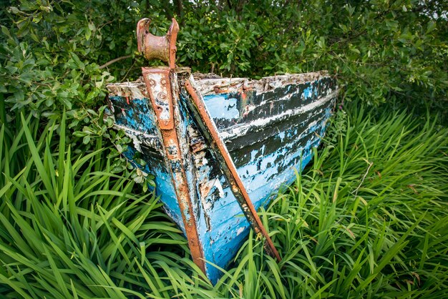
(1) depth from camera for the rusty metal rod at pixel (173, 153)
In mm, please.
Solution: 1557 millimetres
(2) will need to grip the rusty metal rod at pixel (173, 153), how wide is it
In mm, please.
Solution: 80 millimetres
